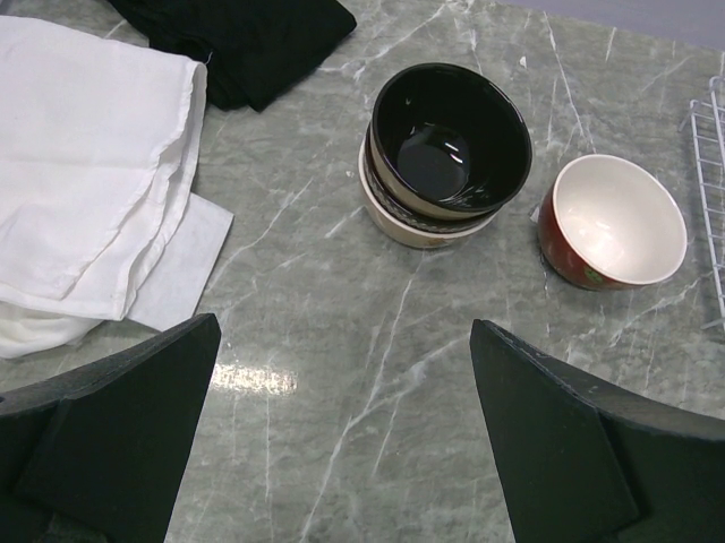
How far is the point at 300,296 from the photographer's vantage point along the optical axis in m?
0.346

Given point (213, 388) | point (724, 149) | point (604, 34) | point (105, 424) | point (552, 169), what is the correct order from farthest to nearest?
point (604, 34)
point (724, 149)
point (552, 169)
point (213, 388)
point (105, 424)

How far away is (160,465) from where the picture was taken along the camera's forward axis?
0.108 m

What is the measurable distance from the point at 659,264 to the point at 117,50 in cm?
46.5

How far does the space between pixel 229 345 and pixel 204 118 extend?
206 mm

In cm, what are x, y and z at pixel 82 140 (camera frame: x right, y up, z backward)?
(-20.7, 9.9, -32.6)

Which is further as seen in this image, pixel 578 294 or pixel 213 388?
pixel 578 294

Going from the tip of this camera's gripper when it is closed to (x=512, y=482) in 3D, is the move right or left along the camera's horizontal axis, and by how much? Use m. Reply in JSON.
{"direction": "right", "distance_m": 0.043}

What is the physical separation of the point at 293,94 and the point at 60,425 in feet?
1.293

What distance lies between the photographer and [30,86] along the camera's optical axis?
1.072ft

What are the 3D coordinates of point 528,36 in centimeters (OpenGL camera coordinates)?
(19.1, 27.1, -50.0)

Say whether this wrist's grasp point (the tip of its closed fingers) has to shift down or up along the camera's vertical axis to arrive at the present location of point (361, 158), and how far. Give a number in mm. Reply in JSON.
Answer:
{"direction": "up", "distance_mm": 103}

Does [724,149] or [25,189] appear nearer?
[25,189]

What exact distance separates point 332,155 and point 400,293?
14.0 centimetres

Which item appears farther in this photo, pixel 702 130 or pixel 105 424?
pixel 702 130

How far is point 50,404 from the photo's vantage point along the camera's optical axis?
0.241ft

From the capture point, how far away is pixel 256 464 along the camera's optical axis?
299mm

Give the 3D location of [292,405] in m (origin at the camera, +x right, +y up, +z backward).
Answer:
(-0.049, -0.094, -0.316)

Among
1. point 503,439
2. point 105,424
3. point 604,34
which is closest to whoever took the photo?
point 105,424

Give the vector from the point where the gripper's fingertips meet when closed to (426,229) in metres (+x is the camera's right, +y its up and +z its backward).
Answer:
(0.052, 0.049, -0.161)

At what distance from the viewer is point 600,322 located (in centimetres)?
38.2

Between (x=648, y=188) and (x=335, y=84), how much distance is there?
295 mm

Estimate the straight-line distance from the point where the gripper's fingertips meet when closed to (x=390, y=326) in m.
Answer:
0.204

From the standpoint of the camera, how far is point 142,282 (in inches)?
12.09

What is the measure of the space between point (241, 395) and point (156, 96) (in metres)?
0.242

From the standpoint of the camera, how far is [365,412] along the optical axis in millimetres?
323

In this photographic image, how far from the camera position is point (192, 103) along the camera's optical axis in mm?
360
